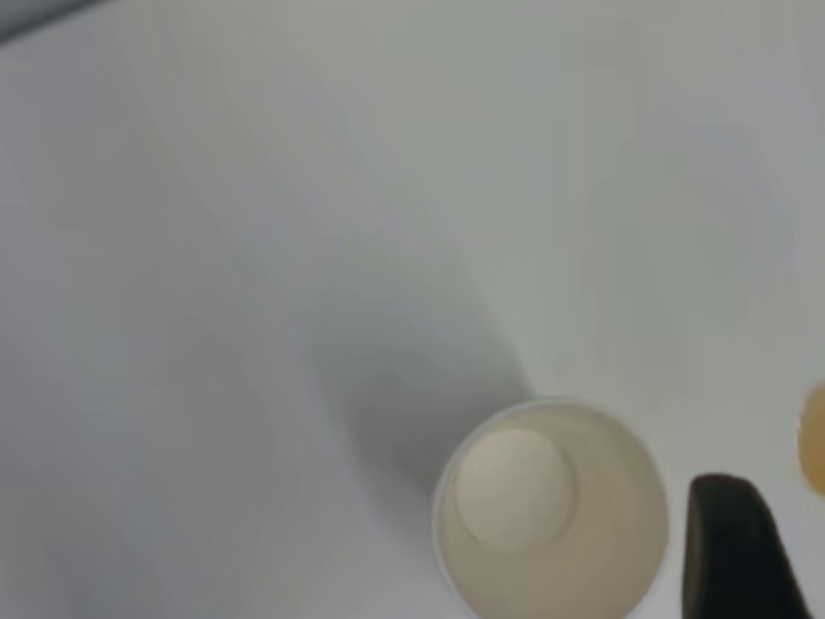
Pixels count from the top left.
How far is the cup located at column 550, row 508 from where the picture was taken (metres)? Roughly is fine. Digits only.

0.47

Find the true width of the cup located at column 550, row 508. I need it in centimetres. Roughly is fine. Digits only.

11

